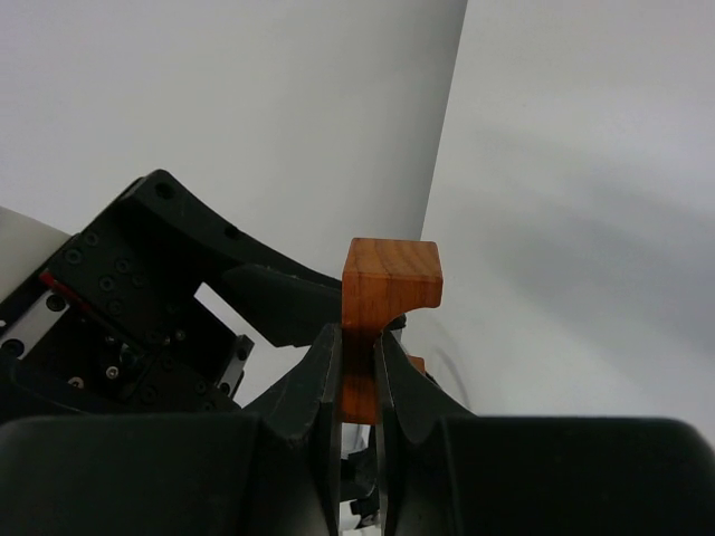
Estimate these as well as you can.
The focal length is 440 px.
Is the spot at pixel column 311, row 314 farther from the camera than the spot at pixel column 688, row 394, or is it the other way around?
spot at pixel column 688, row 394
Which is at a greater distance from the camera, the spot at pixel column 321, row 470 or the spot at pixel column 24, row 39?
spot at pixel column 24, row 39
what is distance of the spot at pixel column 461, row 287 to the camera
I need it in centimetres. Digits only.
57.8
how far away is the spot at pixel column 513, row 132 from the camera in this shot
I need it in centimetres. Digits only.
48.0
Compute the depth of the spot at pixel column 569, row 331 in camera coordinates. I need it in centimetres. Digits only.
41.0
